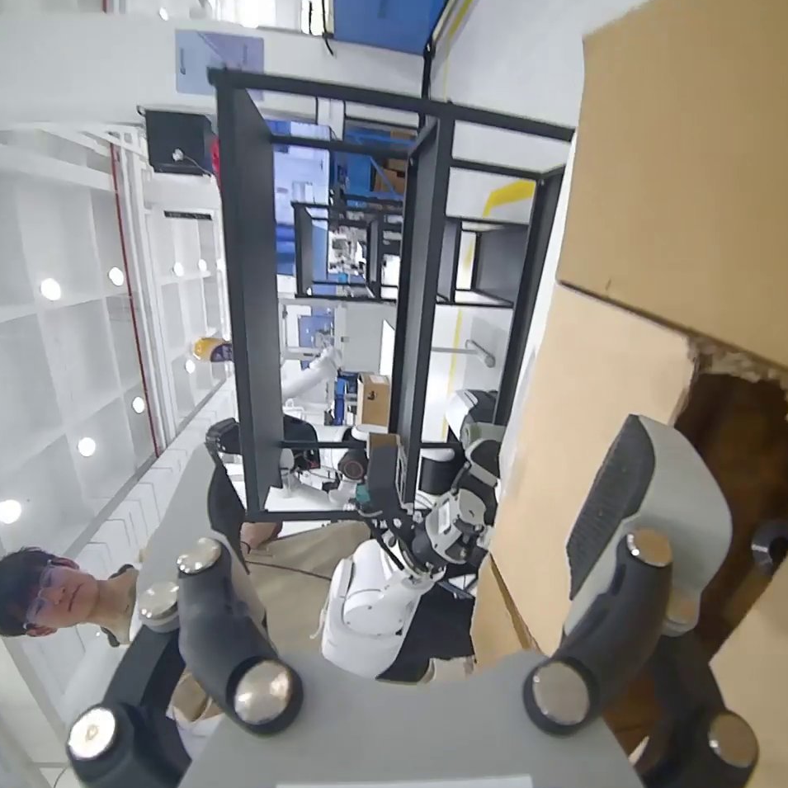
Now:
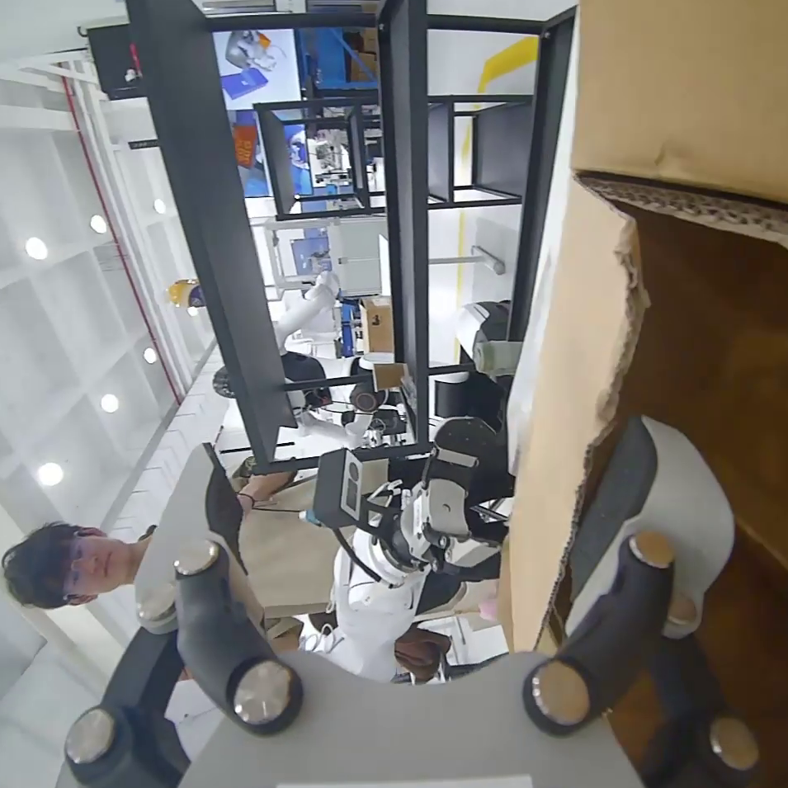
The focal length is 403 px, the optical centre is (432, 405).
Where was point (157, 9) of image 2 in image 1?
[243, 127]
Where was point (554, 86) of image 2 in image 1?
[546, 219]
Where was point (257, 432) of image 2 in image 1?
[254, 479]
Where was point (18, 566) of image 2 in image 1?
out of view
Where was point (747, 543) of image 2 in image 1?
hidden
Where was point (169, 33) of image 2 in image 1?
[248, 145]
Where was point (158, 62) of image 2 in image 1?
[238, 167]
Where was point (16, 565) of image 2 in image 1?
out of view
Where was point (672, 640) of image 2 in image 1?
on the gripper
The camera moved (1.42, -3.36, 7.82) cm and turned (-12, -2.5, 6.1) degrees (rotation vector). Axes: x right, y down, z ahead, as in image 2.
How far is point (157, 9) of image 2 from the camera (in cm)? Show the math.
Match in image 1: (243, 127)
Lens distortion: too large to triangulate
Depth by eye ~ 44.7 cm
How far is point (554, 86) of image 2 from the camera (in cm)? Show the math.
Match in image 1: (546, 219)
Lens distortion: too large to triangulate
Depth by eye ~ 78.9 cm
